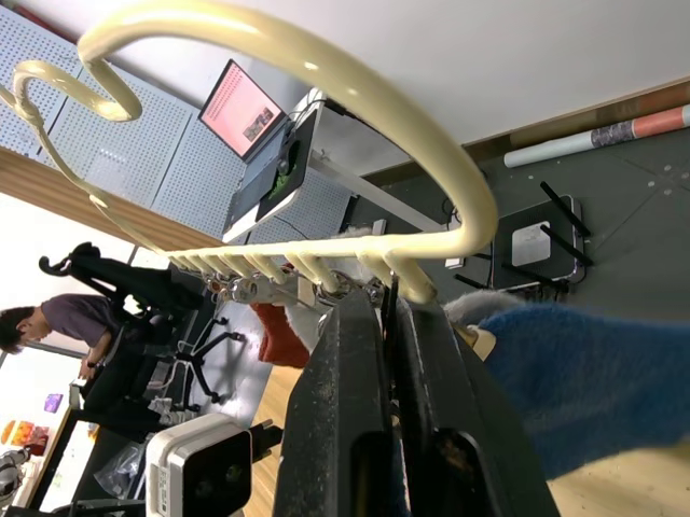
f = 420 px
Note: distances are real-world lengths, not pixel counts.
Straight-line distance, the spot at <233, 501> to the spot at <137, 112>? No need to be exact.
17 centimeters
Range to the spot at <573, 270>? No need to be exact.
107 centimeters
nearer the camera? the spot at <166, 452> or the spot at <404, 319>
the spot at <404, 319>
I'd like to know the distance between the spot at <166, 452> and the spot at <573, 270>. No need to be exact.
111 centimeters
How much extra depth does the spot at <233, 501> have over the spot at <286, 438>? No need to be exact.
13 centimeters
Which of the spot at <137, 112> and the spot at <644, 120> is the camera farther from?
the spot at <644, 120>
